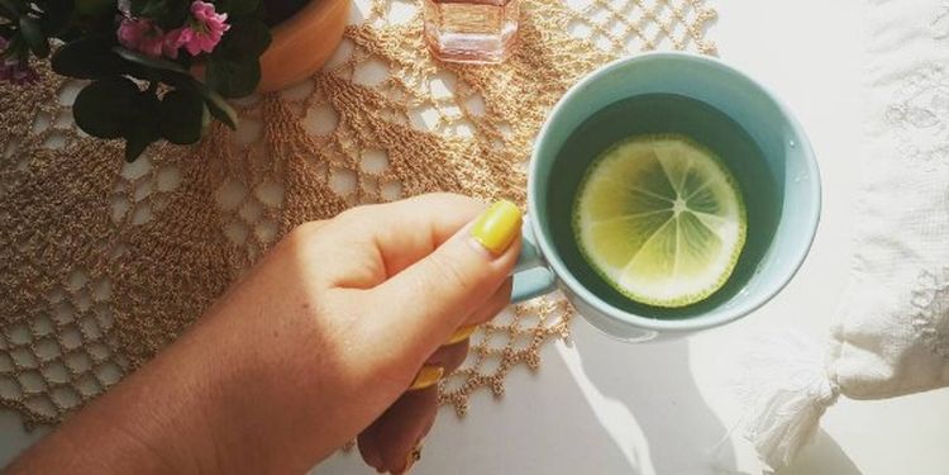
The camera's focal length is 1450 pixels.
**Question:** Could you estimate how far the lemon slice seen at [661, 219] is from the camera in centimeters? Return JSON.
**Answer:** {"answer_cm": 45.5}

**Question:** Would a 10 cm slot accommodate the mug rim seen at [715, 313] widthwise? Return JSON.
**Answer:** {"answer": true}

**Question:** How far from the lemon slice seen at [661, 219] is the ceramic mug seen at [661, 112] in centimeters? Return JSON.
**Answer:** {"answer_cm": 3.4}

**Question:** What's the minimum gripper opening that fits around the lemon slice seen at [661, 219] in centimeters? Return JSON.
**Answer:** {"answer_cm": 5.1}

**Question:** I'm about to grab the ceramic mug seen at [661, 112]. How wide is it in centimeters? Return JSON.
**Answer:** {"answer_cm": 8.2}

